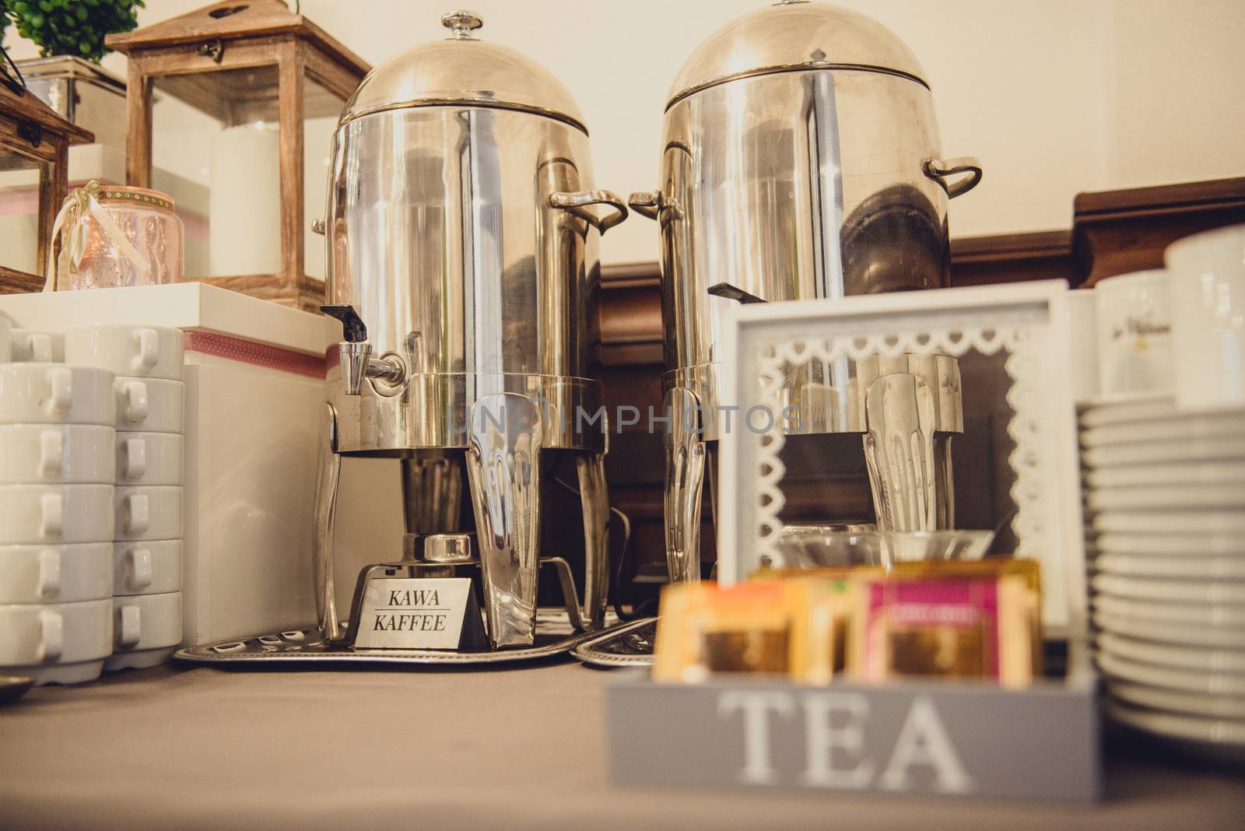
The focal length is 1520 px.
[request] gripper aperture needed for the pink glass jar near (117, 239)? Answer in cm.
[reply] Probably around 11.3 centimetres.
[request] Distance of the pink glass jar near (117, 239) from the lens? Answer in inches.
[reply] It's 52.9 inches away.
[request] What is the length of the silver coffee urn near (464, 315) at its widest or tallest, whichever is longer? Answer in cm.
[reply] Somewhere around 52.5 centimetres.
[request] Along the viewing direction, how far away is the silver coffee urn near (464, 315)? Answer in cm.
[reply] It's about 124.5 centimetres away.
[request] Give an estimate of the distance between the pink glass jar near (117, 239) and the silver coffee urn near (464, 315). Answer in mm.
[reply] About 340 millimetres, straight-line.
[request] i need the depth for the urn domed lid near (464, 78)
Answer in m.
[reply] About 1.285 metres from the camera.
